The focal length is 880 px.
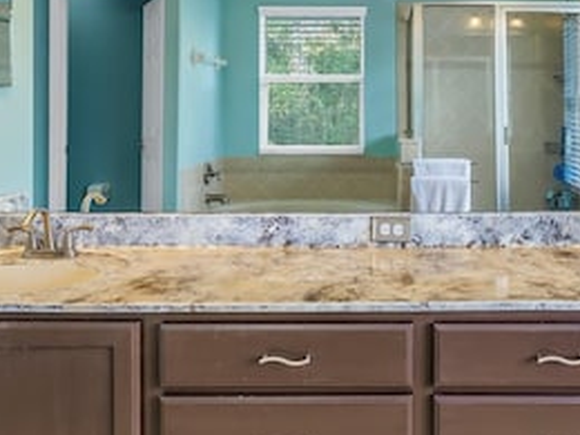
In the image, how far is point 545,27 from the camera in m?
2.61

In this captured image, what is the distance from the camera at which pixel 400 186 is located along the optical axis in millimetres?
2694

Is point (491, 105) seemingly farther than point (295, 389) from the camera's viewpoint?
Yes

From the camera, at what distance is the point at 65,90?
111 inches

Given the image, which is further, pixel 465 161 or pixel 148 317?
pixel 465 161

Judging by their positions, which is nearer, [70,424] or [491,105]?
[70,424]

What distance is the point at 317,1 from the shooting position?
2.70 m

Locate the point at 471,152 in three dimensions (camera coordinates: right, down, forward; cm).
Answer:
(56, -20, 268)

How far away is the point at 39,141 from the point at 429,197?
1.22 m

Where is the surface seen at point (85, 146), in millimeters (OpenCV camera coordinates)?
(-615, -220, 2807)

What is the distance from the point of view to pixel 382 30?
2674 millimetres

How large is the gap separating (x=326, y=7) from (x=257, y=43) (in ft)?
0.78

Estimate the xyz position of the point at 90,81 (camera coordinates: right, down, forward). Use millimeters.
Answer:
(-602, -419, 2805)

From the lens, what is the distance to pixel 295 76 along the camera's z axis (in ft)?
8.85

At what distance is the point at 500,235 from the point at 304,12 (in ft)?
3.00

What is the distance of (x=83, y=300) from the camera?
2.07 meters

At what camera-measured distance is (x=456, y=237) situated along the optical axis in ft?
8.82

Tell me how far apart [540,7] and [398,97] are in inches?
20.2

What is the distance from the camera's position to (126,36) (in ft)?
9.18

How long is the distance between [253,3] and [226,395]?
1.26 m

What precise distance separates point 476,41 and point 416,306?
41.1 inches
